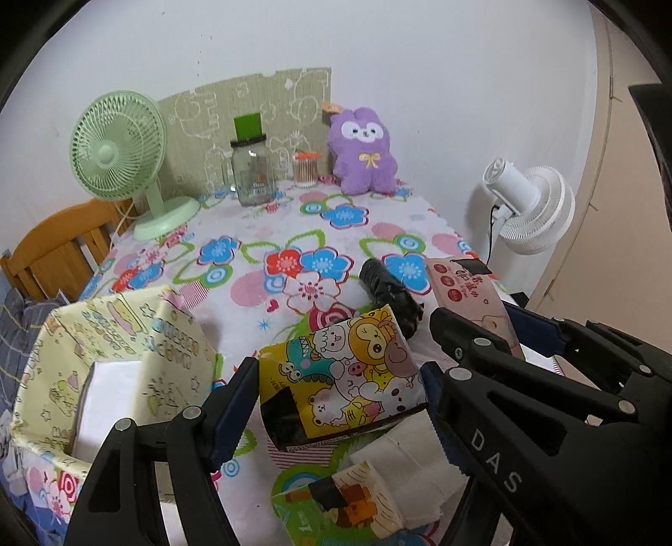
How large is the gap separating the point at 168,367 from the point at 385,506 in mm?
164

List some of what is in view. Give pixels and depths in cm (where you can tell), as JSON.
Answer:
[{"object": "green fan", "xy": [122, 156]}, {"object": "flowered tablecloth", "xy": [252, 261], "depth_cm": 34.6}, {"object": "glass jar", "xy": [252, 172]}, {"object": "white fan", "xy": [534, 210], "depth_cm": 52.3}, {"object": "cartoon-printed tissue pack", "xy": [340, 374], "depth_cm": 10.9}, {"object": "wooden chair", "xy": [55, 248]}]

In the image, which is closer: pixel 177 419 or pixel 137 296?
pixel 177 419

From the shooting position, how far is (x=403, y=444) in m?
0.160

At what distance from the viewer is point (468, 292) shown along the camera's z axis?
134 mm

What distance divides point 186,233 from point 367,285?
0.369m

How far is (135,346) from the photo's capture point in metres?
0.194

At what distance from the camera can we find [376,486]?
0.123 m

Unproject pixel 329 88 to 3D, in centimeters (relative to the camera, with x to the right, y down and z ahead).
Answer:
(-2.2, -47.0, 45.7)

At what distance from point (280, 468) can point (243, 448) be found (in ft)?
0.115

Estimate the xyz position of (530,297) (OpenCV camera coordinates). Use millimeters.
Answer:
(1042, 24, 1123)

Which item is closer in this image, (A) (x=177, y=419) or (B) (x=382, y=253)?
(A) (x=177, y=419)

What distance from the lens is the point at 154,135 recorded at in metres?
0.288

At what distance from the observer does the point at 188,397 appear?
158mm

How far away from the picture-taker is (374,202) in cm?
48.0

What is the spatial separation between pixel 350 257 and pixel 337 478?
10.79 inches

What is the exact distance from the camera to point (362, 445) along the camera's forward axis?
177mm

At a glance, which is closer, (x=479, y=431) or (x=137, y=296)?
(x=479, y=431)
